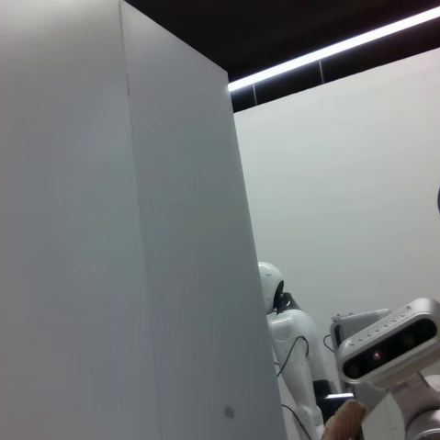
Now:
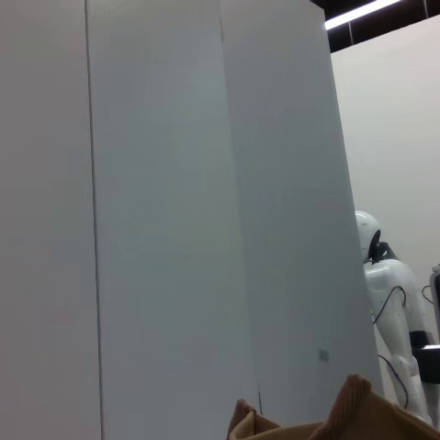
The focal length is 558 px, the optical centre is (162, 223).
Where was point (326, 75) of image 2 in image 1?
[229, 133]
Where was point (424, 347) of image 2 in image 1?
[327, 396]
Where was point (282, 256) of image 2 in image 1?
[188, 311]
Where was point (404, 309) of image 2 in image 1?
[307, 358]
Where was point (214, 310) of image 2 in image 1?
[117, 370]
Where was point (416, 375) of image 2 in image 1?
[320, 424]
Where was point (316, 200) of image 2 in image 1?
[221, 254]
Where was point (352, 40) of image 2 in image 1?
[256, 101]
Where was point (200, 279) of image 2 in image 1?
[103, 338]
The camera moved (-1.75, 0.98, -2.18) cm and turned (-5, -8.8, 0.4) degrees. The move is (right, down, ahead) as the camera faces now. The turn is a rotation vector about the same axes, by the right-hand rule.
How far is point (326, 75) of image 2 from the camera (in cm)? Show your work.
Same point in image 1: (229, 133)
Lens distortion: small
Without the rotation = (229, 133) rotated by (5, 8.8, -0.4) degrees = (320, 78)
Shift in x = 320 - 326 = -6 px, too small to triangulate
Estimated depth ~ 136.3 cm
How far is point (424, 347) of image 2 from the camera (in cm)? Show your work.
Same point in image 1: (327, 396)
Lens distortion: small
Without the rotation = (327, 396) rotated by (5, 8.8, -0.4) degrees = (421, 351)
Shift in y = 351 - 347 = 4 px, too small to triangulate
Estimated depth ~ 210.3 cm
